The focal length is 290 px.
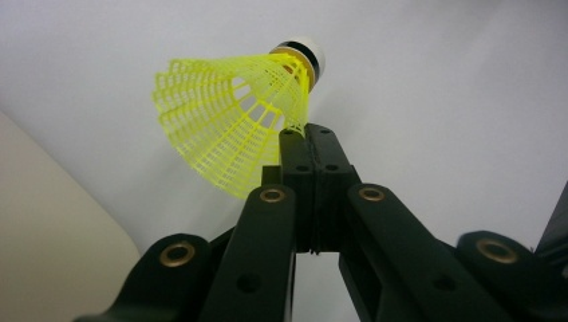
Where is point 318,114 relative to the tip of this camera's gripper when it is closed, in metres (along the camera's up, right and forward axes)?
(0.027, 0.018, 0.088)

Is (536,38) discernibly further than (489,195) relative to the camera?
Yes

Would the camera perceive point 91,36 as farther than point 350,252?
Yes

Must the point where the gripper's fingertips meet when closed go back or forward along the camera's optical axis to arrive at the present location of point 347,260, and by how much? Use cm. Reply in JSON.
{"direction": "back", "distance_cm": 2.6}

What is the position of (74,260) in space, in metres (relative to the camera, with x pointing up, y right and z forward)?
(-0.056, -0.118, 0.162)

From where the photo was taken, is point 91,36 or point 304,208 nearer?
point 304,208

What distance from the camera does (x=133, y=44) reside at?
212mm

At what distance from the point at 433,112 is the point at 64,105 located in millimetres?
250

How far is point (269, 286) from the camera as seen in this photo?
0.166 feet

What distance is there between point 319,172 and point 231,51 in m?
0.16

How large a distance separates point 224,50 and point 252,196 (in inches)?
6.54

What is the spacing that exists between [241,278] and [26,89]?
234 millimetres

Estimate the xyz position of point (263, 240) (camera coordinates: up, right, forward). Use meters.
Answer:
(-0.017, -0.004, 0.062)

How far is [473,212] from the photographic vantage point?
175mm

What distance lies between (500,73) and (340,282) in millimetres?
187

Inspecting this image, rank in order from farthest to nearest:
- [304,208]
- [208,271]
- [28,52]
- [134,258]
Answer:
[28,52]
[134,258]
[304,208]
[208,271]

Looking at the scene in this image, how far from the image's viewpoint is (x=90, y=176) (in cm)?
17.9

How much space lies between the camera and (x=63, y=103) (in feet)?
0.64

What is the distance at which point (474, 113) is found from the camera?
0.20 meters

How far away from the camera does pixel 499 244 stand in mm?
61

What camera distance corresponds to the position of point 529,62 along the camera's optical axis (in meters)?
0.21

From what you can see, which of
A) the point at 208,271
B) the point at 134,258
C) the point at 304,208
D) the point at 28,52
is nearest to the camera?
the point at 208,271

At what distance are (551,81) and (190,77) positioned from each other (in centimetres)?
24.6

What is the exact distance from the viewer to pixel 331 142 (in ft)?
0.34

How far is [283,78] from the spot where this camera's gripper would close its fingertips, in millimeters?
31

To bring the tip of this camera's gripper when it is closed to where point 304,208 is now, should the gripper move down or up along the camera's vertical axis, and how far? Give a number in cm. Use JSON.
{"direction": "down", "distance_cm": 1.9}

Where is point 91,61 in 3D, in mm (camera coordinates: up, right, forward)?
(72, -138, 207)
